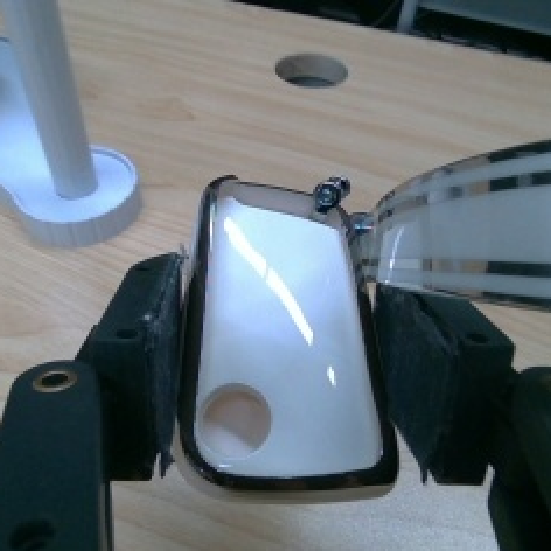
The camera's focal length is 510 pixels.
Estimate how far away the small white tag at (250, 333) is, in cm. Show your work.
Actual span ~ 3.5 cm
Opposite edges: (185, 333), (370, 333)
Span in the image = 370 - 185 = 185 px
Depth = focal length * actual span / span in the image = 510 * 3.5 / 185 = 9.6 cm
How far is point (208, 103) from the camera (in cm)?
31.8
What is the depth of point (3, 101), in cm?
29.0
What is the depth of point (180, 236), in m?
0.239
